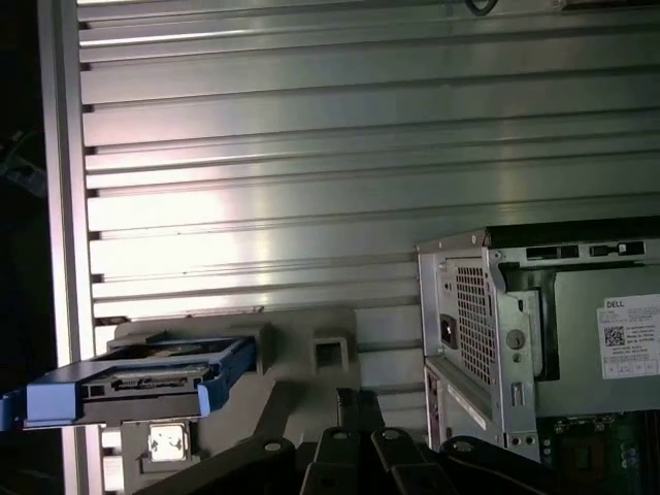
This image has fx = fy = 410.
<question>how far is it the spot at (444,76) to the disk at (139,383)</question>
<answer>Close to 0.351 m.</answer>
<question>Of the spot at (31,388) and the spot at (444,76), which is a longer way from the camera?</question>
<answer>The spot at (444,76) is the farther one.</answer>
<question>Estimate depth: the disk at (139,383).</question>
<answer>Roughly 0.219 m.</answer>
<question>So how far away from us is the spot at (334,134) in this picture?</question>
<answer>Approximately 0.376 m.</answer>
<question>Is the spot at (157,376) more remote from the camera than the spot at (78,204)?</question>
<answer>Nope.</answer>
